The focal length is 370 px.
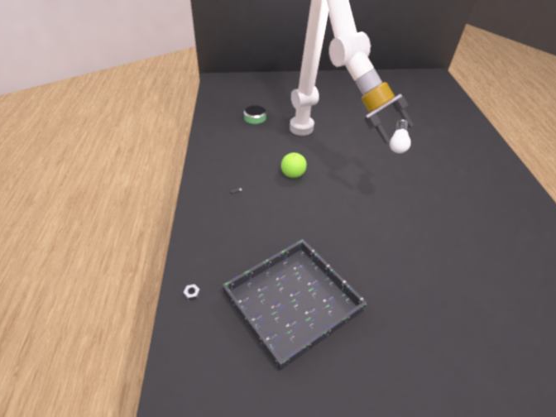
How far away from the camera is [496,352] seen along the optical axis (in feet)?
2.721

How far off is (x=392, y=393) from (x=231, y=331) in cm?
34.8

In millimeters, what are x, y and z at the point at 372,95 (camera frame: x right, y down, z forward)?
(222, -267, 903)

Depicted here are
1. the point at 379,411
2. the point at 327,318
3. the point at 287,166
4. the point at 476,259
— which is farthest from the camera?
the point at 287,166

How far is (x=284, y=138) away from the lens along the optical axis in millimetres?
1341

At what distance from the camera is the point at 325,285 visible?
0.917 m

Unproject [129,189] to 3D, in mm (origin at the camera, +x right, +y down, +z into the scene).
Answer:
(-863, -108, 2083)

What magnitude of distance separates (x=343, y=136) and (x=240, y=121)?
1.277ft

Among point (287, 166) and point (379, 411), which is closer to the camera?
point (379, 411)

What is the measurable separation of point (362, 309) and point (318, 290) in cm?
10.9

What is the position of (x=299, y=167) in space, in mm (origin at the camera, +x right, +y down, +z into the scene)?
(63, -125, 1147)

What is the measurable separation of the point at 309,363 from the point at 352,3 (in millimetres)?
1383

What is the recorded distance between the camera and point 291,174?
1.157m

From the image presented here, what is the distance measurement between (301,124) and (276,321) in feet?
2.463

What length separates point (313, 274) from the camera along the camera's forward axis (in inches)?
36.94

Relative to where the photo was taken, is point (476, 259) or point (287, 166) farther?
point (287, 166)

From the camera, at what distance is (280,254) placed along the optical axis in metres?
0.935

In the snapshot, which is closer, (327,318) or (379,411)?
(379,411)

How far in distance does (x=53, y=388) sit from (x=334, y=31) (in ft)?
5.042

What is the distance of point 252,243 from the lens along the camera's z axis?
1.000 metres

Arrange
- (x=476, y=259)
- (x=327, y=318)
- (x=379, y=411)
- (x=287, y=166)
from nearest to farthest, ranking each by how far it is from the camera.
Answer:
(x=379, y=411), (x=327, y=318), (x=476, y=259), (x=287, y=166)

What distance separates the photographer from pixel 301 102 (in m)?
1.257

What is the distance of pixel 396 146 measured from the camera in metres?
0.924
